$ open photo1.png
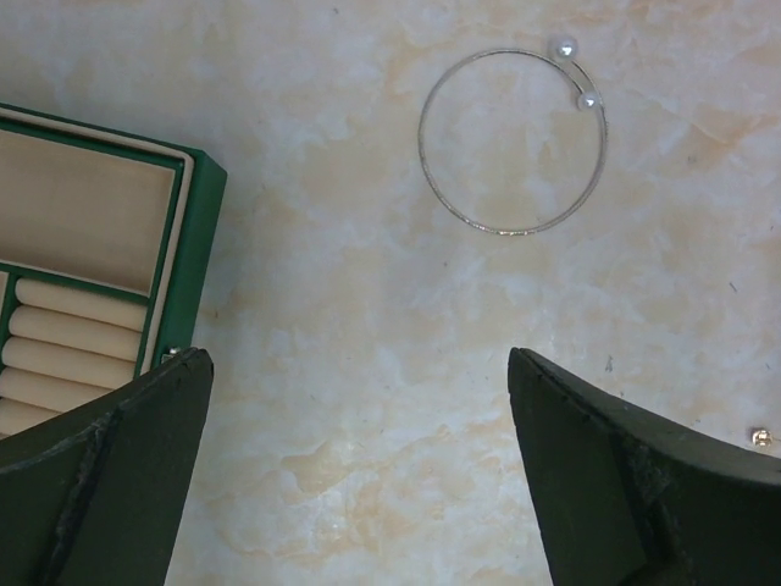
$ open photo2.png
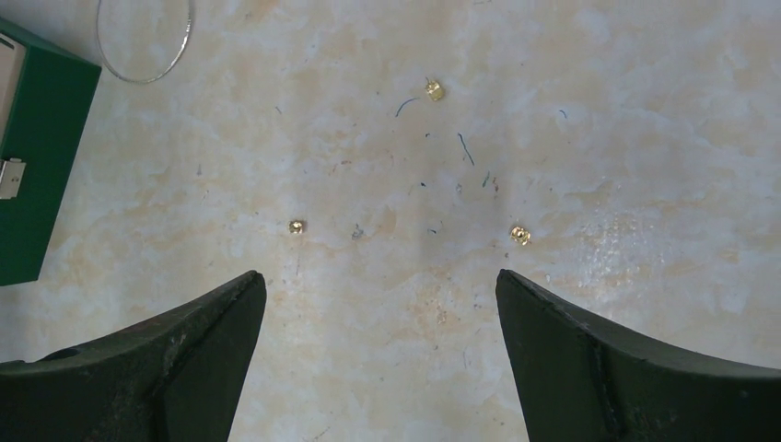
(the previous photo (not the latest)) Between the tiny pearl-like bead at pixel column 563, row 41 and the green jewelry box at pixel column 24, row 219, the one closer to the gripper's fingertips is the green jewelry box.
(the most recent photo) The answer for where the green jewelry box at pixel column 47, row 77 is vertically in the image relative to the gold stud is up.
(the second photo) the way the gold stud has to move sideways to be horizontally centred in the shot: left.
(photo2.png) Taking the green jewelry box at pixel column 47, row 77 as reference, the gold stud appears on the right side in the photo.
